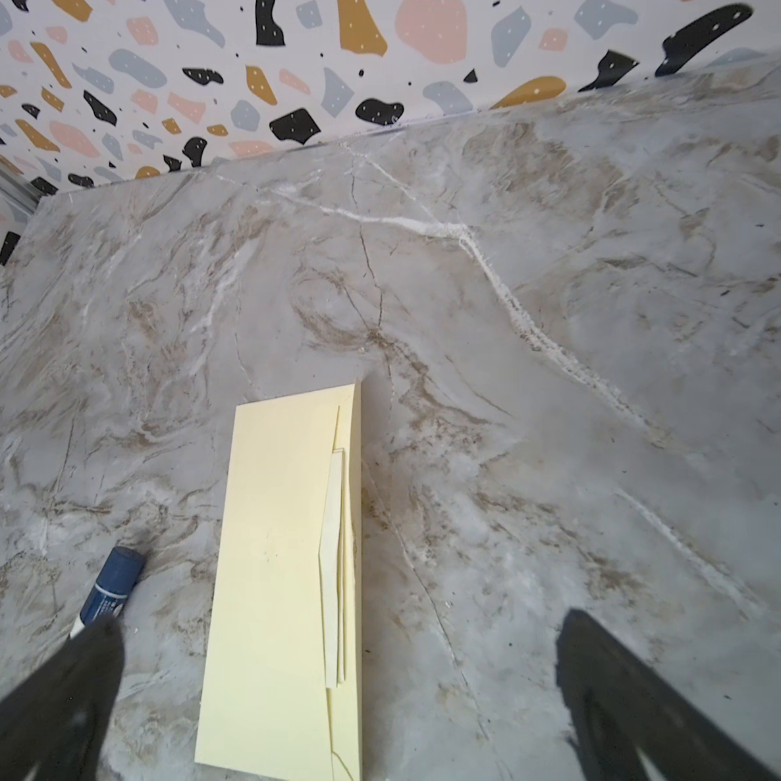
Figure out the distance from the fingertips to the blue-and-white glue stick located at 120,573.
1. 0.64 m
2. 1.40 m
3. 0.29 m
Answer: 3. 0.29 m
